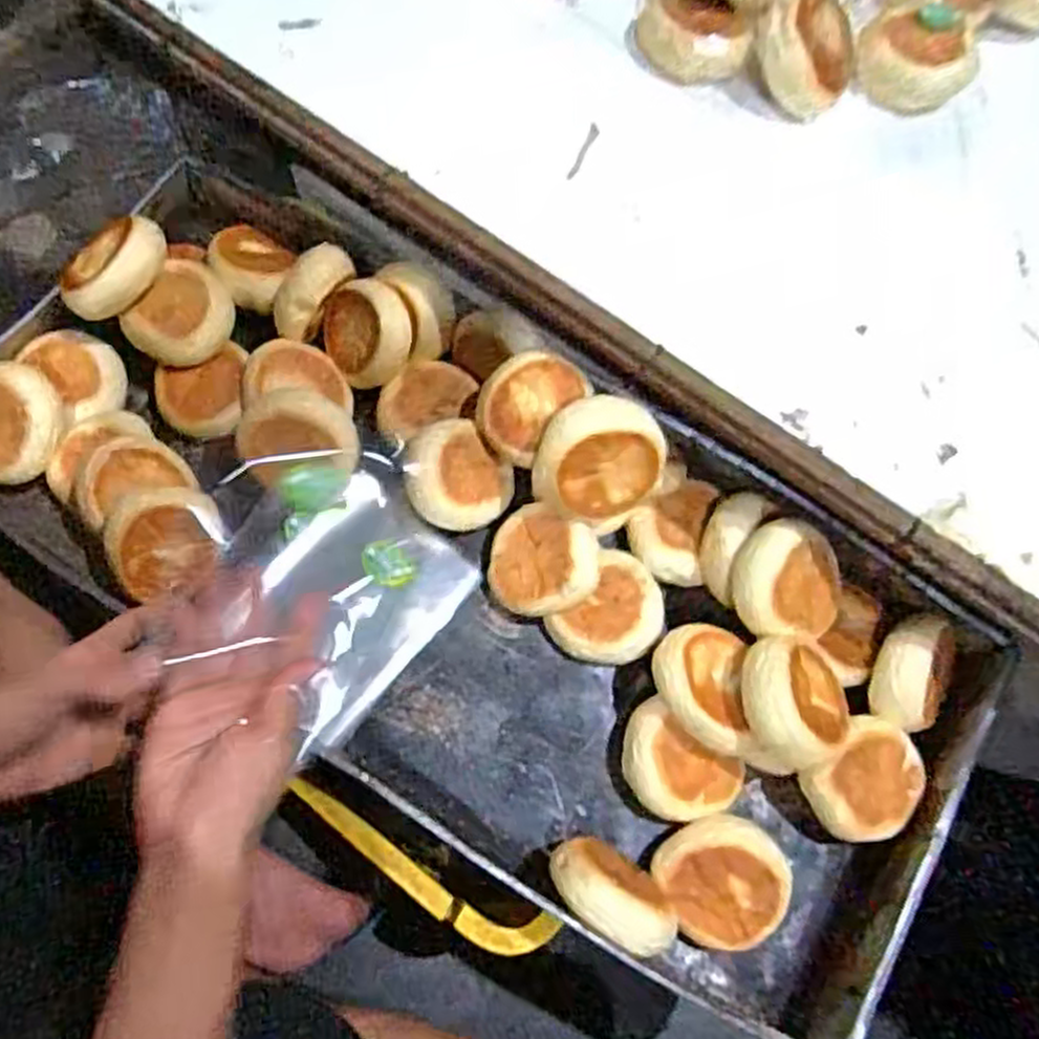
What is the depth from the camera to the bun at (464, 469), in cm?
69.7
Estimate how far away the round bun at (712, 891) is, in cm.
60.5
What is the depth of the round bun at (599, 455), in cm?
64.3
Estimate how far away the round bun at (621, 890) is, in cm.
58.7
